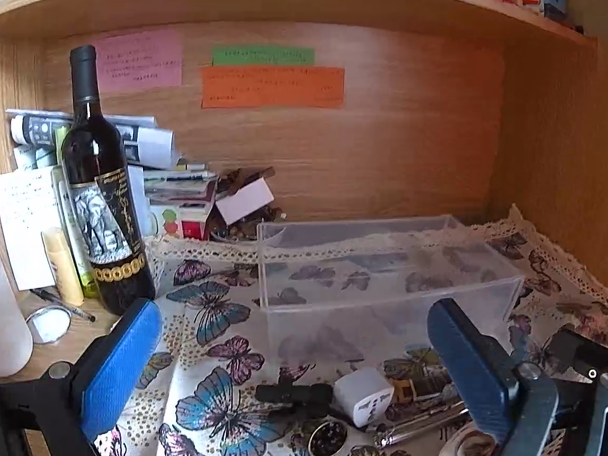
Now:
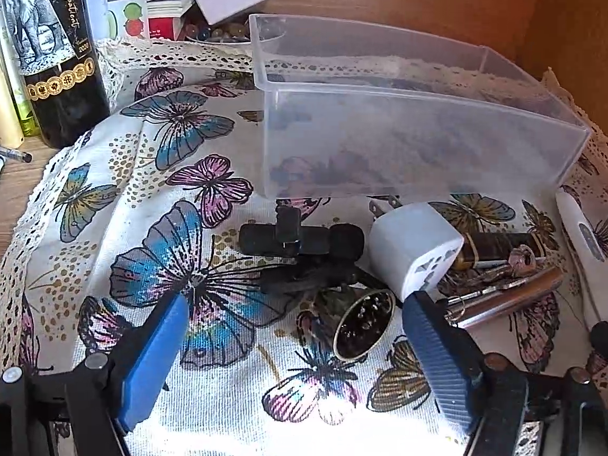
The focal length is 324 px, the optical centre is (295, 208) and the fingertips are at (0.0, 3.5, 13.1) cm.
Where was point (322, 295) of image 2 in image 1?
[304, 424]
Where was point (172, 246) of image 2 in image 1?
[214, 395]
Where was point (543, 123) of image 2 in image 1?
[481, 289]
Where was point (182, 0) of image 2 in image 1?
[206, 208]
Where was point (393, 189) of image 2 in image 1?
[360, 355]
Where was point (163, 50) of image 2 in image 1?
[194, 247]
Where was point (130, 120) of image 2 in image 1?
[175, 304]
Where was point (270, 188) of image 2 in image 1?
[275, 359]
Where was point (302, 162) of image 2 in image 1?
[295, 345]
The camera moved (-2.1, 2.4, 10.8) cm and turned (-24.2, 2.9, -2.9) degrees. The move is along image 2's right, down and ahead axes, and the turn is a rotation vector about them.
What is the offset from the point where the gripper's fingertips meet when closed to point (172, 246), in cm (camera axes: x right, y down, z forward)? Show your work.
In image 1: (214, 395)
Lens distortion: too large to triangulate
Estimated depth ≈ 15.4 cm
Right of the camera ≈ -6.1 cm
Down from the camera ≈ 1.9 cm
Offset = (right, down, depth) - fingertips = (-6.1, 1.9, 15.4) - (0.0, 3.5, 13.1) = (-6.1, -1.6, 2.3) cm
Between the fingers? no
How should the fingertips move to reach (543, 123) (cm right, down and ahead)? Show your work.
In image 1: (481, 289)
Lens distortion: too large to triangulate
Estimated depth ≈ 16.0 cm
Right of the camera ≈ 16.2 cm
Down from the camera ≈ -5.6 cm
Offset = (right, down, depth) - fingertips = (16.2, -5.6, 16.0) - (0.0, 3.5, 13.1) = (16.2, -9.1, 2.9) cm
Between the fingers? no
